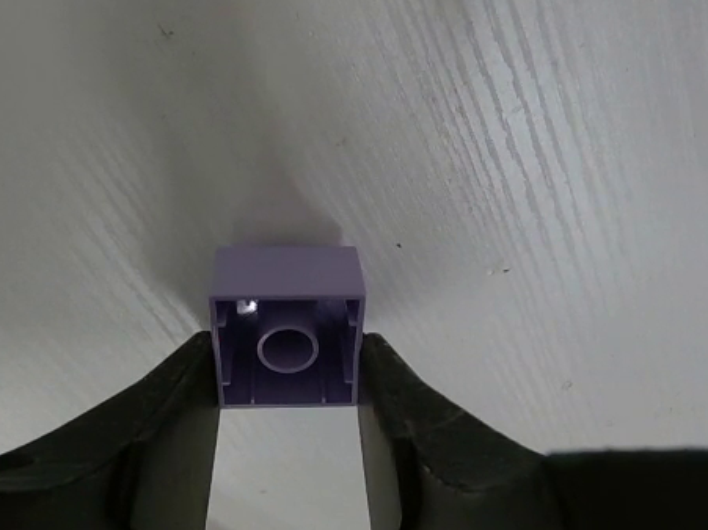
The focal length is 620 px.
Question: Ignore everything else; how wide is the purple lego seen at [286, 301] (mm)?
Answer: 31 mm

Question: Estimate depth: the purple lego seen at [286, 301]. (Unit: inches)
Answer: 5.3 in

